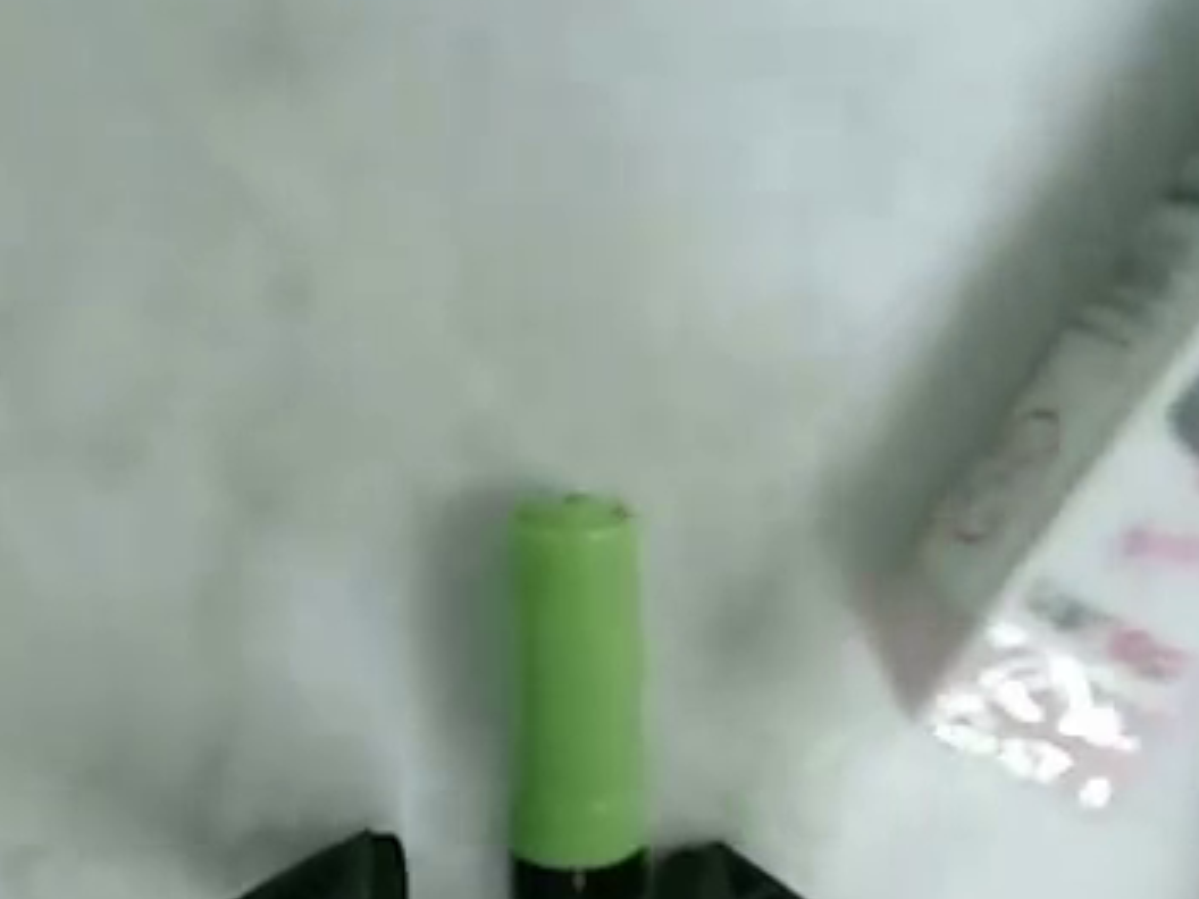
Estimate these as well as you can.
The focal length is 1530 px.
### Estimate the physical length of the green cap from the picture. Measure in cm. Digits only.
3.2

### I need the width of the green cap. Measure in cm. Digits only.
1.0

